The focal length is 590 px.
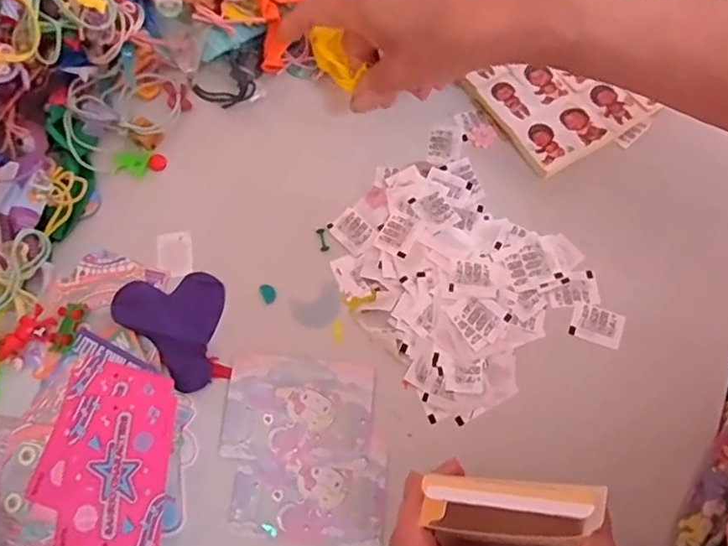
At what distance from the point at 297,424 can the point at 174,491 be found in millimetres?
80

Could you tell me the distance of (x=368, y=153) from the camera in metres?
0.42

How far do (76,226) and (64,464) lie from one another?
0.16m

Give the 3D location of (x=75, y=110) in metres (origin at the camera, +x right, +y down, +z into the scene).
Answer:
(-0.200, -0.113, 0.409)

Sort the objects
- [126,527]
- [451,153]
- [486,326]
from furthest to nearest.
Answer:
[451,153] > [486,326] > [126,527]

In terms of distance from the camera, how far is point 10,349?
358 mm

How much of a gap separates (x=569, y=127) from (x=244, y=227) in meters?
0.24

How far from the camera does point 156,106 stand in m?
0.43

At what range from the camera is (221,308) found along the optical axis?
14.96 inches

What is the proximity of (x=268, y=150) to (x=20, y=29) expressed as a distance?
0.17 metres

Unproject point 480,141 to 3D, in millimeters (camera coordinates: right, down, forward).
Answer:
(82, -93, 415)

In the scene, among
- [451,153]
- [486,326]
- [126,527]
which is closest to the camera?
[126,527]

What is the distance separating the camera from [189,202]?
15.94 inches

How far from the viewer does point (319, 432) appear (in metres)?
0.35

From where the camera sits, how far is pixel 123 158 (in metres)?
0.41

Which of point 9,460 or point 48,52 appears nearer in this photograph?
point 9,460

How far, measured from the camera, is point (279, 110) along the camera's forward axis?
431 millimetres

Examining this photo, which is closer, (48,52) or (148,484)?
(148,484)

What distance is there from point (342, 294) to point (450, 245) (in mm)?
78

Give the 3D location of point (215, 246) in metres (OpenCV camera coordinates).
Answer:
(-0.100, -0.018, 0.395)

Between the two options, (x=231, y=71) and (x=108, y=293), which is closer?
(x=108, y=293)

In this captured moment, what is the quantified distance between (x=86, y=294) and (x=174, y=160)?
11.0 centimetres

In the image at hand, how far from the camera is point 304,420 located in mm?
353
